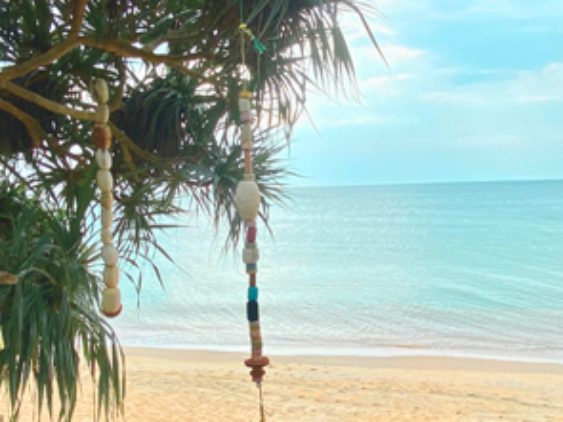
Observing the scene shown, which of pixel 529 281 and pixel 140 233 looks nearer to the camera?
pixel 140 233

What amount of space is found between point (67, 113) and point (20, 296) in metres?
0.65

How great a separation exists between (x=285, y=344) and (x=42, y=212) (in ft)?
29.4

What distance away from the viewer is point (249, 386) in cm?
803

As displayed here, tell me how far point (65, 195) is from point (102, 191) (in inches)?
36.1

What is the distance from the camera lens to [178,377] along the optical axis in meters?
8.62

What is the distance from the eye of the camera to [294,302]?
15.6 metres

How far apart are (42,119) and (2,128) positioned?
18cm

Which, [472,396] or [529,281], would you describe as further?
[529,281]

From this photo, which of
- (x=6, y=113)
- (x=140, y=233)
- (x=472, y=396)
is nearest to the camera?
(x=6, y=113)

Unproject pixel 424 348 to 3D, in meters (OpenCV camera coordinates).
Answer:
(2.12, 2.05, 10.83)

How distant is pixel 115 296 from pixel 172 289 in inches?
619

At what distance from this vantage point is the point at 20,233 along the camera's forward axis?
2304 mm

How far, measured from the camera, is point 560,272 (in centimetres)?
1899

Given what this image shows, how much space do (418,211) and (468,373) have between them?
40060 millimetres

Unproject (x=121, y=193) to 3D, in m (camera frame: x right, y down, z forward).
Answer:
(-0.77, -0.08, 3.54)

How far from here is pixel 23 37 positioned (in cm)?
308

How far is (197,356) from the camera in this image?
406 inches

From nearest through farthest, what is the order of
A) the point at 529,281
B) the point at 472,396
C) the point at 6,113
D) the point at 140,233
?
the point at 6,113
the point at 140,233
the point at 472,396
the point at 529,281

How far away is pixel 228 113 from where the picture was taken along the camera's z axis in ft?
11.4

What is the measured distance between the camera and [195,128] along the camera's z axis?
357 cm

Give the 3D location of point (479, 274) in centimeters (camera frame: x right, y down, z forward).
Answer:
(527, 169, 1944)
